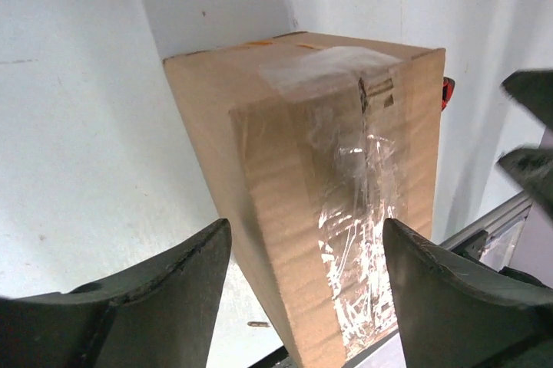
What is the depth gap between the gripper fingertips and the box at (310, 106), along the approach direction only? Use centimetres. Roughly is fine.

1 cm

